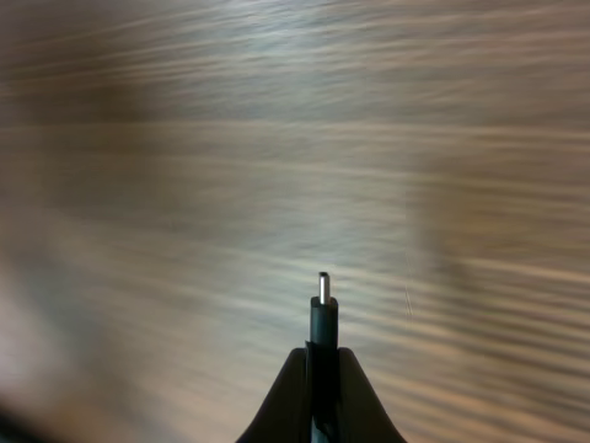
I'd like to know which is nearer the camera: the spot at pixel column 28, row 261 or the spot at pixel column 481, row 122.
[A] the spot at pixel column 481, row 122 [B] the spot at pixel column 28, row 261
[A] the spot at pixel column 481, row 122
please estimate depth for the spot at pixel column 198, row 263
[A] 4.7 cm [B] 31.7 cm [C] 8.9 cm [D] 16.8 cm
[D] 16.8 cm
More than 20 cm between the camera and the spot at pixel column 311, row 36?
[A] Yes [B] No
[B] No
